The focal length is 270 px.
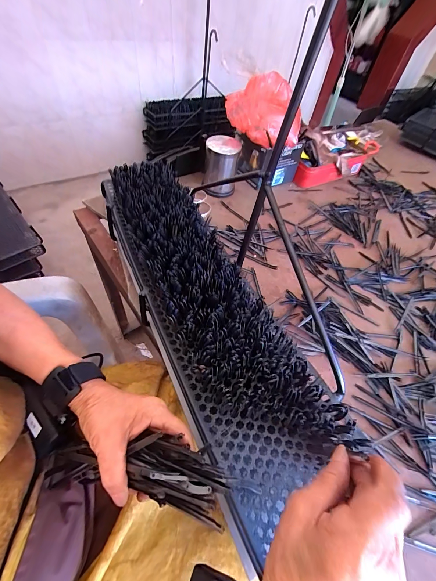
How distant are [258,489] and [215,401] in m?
0.083

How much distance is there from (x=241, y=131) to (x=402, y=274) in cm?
49.1

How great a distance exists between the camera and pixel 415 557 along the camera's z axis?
11.69 inches

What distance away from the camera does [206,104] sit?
1.563 meters

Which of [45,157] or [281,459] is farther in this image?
[45,157]

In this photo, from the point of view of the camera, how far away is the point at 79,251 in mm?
1294

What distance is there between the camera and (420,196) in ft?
2.459

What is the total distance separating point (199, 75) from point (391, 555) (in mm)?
1808

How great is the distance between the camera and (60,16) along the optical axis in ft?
3.256

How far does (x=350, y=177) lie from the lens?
32.19 inches

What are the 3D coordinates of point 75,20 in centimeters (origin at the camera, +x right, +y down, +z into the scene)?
(-53.2, -101.2, 100.8)

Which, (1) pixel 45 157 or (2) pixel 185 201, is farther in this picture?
(1) pixel 45 157

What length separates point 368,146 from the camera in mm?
909

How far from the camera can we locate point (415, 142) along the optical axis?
0.929m

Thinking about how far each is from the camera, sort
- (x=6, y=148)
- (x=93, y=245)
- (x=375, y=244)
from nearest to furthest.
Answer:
(x=93, y=245), (x=375, y=244), (x=6, y=148)

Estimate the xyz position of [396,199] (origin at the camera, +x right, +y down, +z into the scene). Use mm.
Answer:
(487, -248, 733)

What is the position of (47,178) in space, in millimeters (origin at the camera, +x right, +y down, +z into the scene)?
(-988, -648, 1556)

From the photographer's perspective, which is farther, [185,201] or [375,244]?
[375,244]

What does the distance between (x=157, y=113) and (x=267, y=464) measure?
5.279 feet

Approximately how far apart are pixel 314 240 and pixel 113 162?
1257 millimetres

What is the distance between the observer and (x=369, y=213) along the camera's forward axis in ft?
2.255

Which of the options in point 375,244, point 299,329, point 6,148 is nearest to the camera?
point 299,329

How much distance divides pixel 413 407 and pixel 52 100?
157.3cm
